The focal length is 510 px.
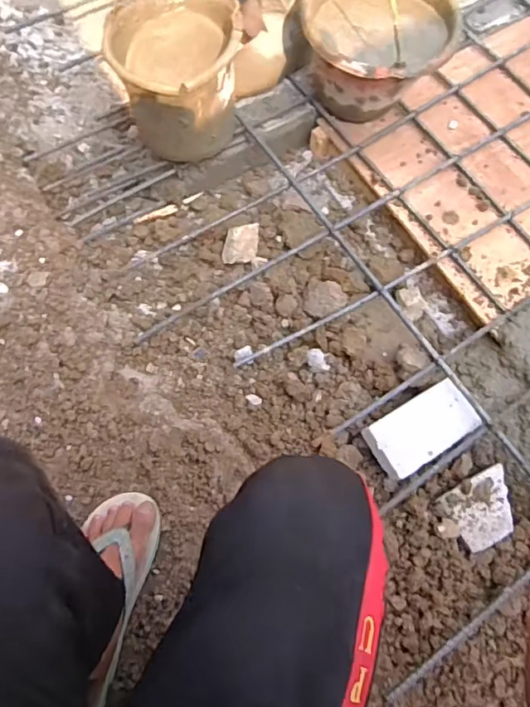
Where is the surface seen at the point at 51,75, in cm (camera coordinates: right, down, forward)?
(-48.0, -62.2, 112.7)

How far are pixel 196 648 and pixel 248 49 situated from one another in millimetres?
1027

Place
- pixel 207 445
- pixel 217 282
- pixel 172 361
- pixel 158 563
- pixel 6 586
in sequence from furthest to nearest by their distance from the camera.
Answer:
pixel 217 282
pixel 172 361
pixel 207 445
pixel 158 563
pixel 6 586

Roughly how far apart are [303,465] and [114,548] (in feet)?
1.134

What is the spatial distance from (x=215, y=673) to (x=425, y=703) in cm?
49.2

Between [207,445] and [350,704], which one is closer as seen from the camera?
[350,704]

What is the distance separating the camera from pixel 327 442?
0.860 metres

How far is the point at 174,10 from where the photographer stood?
0.932 m

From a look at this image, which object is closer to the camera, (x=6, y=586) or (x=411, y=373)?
(x=6, y=586)

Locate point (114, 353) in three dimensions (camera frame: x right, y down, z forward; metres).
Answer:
(-0.255, 0.000, 0.865)

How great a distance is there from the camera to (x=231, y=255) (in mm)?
985

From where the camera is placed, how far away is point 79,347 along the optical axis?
2.671ft

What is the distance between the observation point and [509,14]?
114.4 cm

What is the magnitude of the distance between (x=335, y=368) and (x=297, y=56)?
25.56 inches

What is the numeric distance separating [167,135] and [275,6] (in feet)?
1.028

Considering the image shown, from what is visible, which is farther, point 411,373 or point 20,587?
point 411,373

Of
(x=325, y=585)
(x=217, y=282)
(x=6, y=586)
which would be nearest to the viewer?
(x=6, y=586)

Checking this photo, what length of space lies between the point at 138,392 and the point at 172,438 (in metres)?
0.103

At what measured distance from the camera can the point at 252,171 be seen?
105.4 cm

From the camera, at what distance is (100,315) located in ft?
2.881

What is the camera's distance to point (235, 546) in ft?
1.361

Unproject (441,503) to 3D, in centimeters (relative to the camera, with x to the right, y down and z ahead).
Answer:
(28.6, 24.3, 83.6)

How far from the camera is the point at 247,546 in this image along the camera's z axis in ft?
1.343
